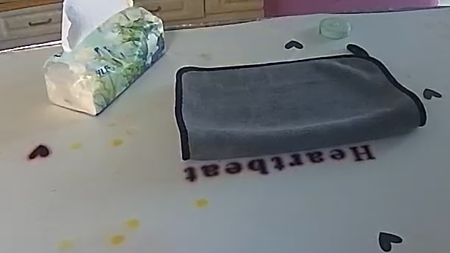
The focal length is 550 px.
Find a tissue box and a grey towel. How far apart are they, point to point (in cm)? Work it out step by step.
Tissue box: pixel (93, 74), depth ~ 66.9 cm
Grey towel: pixel (333, 100), depth ~ 71.3 cm
Difference across the image ~ 31.0 cm
Depth difference = 71.3 - 66.9 = 4.4 cm
Distance = sqrt(difference across the image**2 + depth difference**2) = sqrt(31.0**2 + 4.4**2) = 31.3 cm
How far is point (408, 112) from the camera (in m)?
0.66
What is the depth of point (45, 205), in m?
0.57
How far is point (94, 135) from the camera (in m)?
0.67
